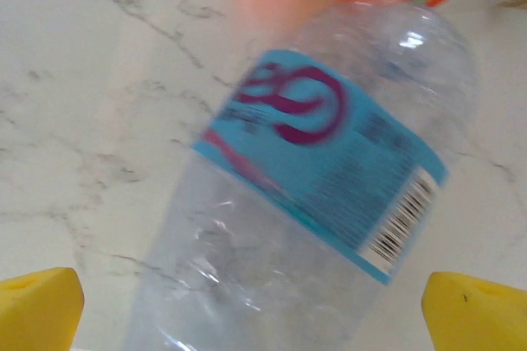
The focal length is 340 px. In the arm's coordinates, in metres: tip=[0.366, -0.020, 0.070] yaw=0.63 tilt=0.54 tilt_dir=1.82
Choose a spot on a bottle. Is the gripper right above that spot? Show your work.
Bottle: at (262, 278)
Going straight down, the gripper lands at: (224, 245)
Offset right in the picture ≈ 0.017 m
Offset up in the picture ≈ -0.015 m
Picture right, in the arm's axes = (cos(yaw), sin(yaw)) = (cos(0.63), sin(0.63)) = (0.808, 0.589)
Picture up, in the arm's axes = (-sin(yaw), cos(yaw)) = (-0.589, 0.808)
Move = offset right · picture right + offset up · picture up = 0.017 · (0.808, 0.589) + (-0.015) · (-0.589, 0.808) = (0.023, -0.002) m
Goal = tip + move = (0.366, -0.020) + (0.023, -0.002) = (0.389, -0.022) m
Length of the move = √(0.023² + (-0.002)²) = 0.023 m
Lined up (within 0.02 m)? 0.023 ≥ 0.02, so no
